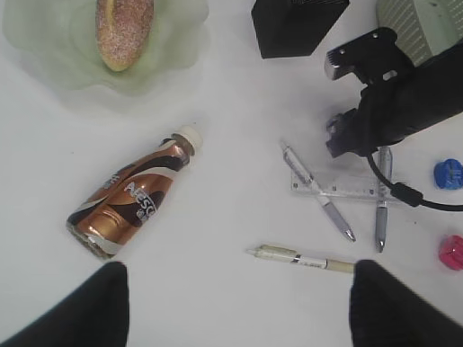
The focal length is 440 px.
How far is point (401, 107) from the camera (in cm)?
39.6
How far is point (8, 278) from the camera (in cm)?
43.5
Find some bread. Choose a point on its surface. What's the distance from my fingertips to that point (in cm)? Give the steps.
Where the fingertips would meet: pixel (241, 292), depth ≈ 12.0 cm
Bread: pixel (125, 5), depth ≈ 47.8 cm
Ahead = object depth − fingertip depth = 47.8 − 12.0 = 35.8 cm
Right of the fingertips ≈ -11.8 cm
Down from the fingertips ≈ -21.4 cm
Straight-line distance = √(ahead² + right² + down²) = √(35.8² + (-11.8)² + (-21.4)²) = 43.3 cm
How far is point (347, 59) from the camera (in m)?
0.402
